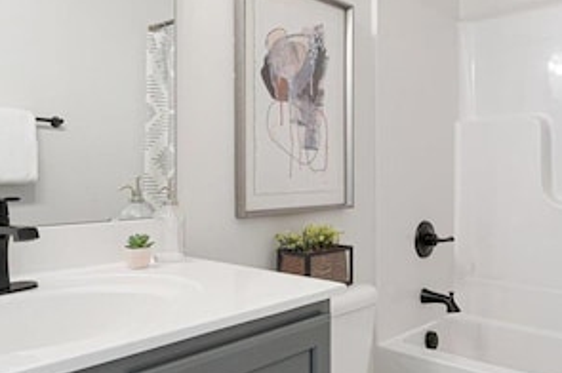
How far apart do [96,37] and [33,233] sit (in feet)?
1.65

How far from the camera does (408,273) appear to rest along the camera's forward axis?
2218 millimetres

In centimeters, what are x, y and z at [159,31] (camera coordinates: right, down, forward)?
(-30, -39, 138)

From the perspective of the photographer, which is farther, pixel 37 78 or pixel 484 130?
pixel 484 130

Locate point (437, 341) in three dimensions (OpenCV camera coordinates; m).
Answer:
(0.64, 0.63, 2.22)

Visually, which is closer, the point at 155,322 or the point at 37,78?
the point at 155,322

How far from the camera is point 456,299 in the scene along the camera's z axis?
2503 mm

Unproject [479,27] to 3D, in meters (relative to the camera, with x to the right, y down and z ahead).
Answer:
(0.93, -0.75, 2.53)

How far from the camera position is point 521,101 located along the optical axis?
2378mm

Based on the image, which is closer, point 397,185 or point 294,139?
point 294,139

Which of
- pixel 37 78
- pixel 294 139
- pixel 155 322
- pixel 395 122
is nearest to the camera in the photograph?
pixel 155 322

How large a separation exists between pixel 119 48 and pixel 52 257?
0.51 metres

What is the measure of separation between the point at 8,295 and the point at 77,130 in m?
0.40

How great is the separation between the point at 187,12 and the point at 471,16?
1614 mm

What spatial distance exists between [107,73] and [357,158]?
3.17 feet

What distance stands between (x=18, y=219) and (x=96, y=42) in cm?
44

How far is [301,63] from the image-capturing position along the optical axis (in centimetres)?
174

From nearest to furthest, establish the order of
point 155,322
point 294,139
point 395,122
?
point 155,322, point 294,139, point 395,122

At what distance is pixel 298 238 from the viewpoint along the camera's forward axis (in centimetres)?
166

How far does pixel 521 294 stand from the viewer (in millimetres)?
2351

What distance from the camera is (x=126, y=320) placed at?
3.57 ft

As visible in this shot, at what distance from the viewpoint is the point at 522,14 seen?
2385 mm

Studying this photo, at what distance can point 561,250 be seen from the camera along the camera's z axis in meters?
2.25
